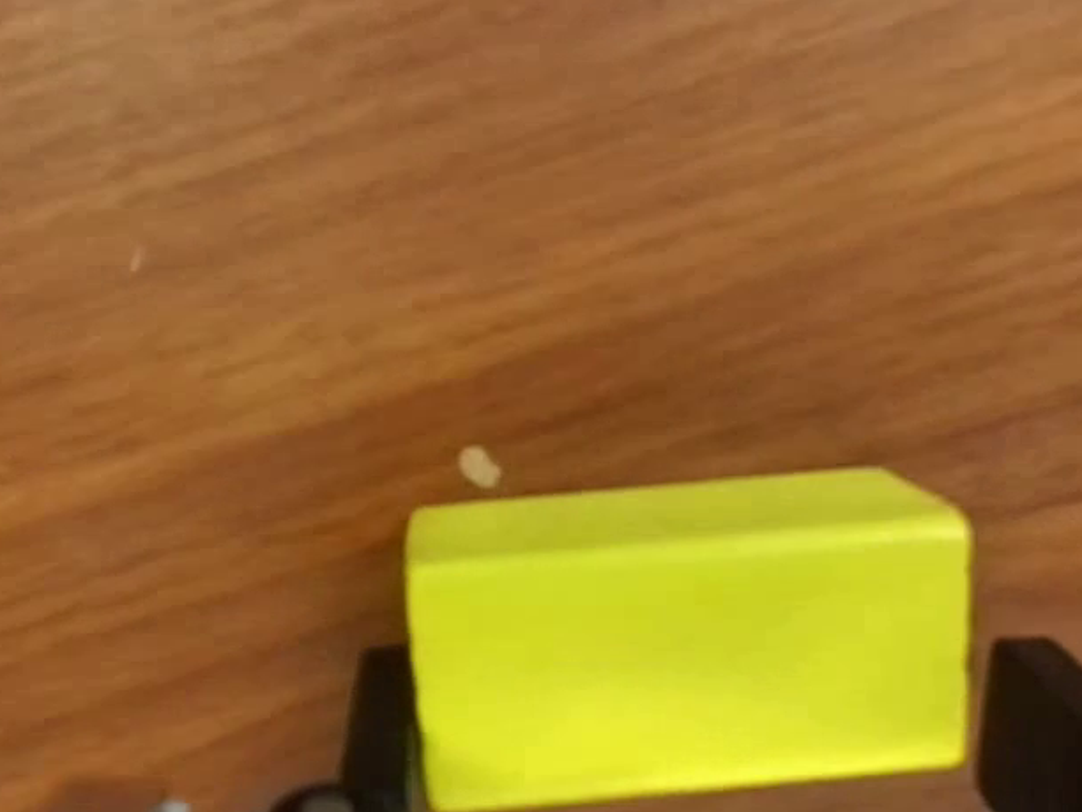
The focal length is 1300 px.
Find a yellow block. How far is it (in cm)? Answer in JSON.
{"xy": [697, 635], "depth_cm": 14.0}
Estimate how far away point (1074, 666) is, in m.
0.151
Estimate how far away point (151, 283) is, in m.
0.158
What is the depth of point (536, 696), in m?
0.142
